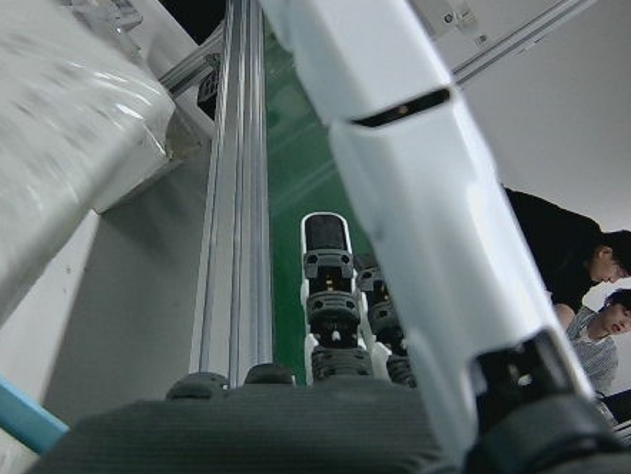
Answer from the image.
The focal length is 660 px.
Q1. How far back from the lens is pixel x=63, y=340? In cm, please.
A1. 52.9 centimetres

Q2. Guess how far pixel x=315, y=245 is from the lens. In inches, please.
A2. 10.0 inches

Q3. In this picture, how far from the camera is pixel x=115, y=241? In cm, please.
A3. 65.4 centimetres

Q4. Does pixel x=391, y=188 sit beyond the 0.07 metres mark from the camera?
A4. Yes

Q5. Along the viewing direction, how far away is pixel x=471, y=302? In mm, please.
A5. 83 millimetres

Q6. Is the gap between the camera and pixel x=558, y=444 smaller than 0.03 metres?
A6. No

